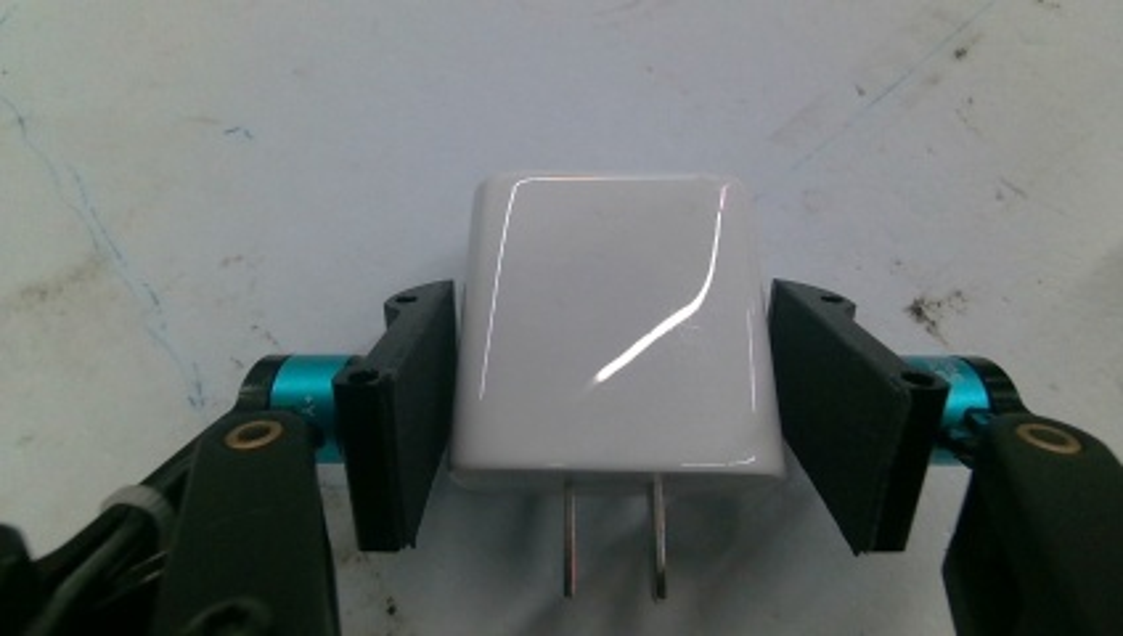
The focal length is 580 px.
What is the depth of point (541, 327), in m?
0.078
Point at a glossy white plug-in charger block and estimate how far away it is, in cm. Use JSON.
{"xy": [618, 390], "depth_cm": 7.4}
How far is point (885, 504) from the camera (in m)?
0.067
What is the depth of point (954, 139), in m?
0.131
